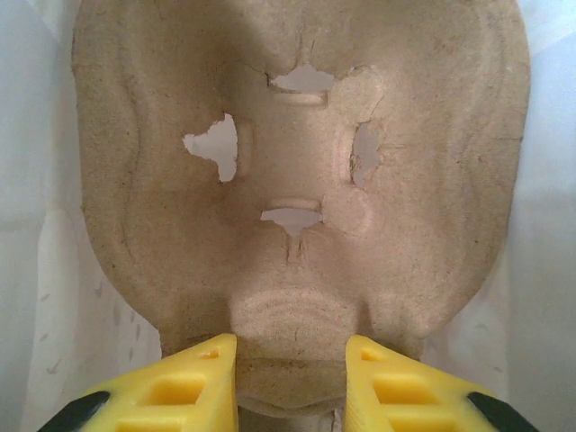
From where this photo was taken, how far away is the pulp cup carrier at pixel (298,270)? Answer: About 0.099 meters.
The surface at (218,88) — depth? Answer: About 0.106 meters.
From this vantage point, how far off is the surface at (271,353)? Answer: About 0.092 meters.
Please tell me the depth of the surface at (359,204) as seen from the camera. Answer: About 0.114 meters.
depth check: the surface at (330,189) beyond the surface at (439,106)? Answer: Yes.
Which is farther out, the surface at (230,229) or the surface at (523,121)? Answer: The surface at (230,229).
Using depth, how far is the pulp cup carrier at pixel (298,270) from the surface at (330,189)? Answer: About 0.032 meters.
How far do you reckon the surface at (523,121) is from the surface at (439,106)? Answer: About 0.020 meters.
